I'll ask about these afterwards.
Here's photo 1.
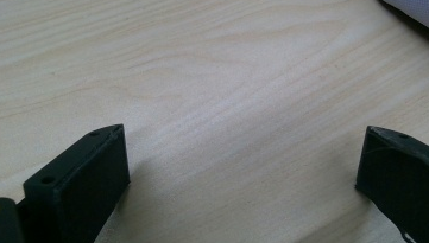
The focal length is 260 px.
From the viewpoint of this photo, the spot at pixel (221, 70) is 12.4cm away.
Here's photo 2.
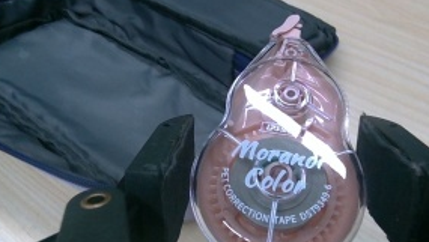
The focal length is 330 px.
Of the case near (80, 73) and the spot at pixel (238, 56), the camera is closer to the spot at pixel (238, 56).
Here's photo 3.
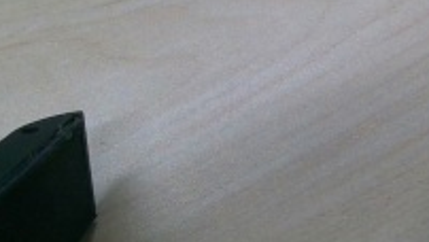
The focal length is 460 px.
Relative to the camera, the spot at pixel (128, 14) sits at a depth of 12.5cm.
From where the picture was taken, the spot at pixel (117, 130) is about 11.0cm away.
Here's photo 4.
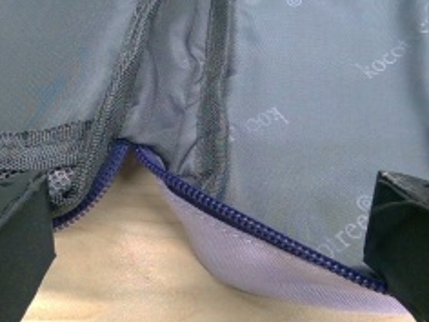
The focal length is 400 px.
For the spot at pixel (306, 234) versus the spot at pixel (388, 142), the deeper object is the spot at pixel (388, 142).
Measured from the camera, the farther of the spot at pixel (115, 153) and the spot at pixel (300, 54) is the spot at pixel (300, 54).
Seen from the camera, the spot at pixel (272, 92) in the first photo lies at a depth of 11.7cm.
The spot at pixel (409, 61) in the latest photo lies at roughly 17.4cm from the camera.
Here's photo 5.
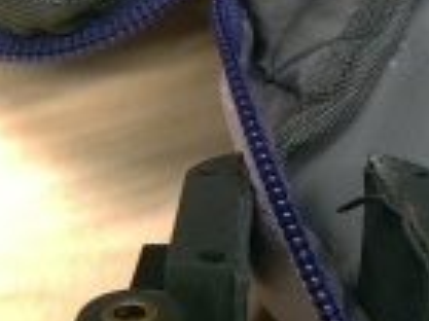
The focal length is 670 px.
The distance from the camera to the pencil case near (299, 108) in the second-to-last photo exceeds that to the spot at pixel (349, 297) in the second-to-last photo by 3.8cm.
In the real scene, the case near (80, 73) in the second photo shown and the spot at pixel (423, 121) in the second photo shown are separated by 25.6cm, point to point.
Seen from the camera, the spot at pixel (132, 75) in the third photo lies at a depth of 11.6cm.
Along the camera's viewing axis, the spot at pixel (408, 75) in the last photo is 12.2cm out.
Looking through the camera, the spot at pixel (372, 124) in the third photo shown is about 10.3cm away.
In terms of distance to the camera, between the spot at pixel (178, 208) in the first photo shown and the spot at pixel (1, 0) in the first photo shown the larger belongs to the spot at pixel (1, 0) in the first photo shown.
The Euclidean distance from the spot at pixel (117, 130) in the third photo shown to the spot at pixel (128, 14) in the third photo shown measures 3.4cm.
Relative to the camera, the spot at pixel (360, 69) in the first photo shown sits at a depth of 12.1cm.
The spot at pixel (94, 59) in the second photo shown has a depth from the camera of 26.9cm.
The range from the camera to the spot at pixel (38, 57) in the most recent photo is 12.8cm.
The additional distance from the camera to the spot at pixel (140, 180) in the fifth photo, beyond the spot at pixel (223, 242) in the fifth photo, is 4.9cm.
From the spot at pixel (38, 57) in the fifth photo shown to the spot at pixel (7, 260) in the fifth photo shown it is 3.8cm.
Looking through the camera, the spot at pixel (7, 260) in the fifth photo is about 12.2cm away.
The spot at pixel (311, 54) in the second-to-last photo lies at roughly 17.2cm from the camera.
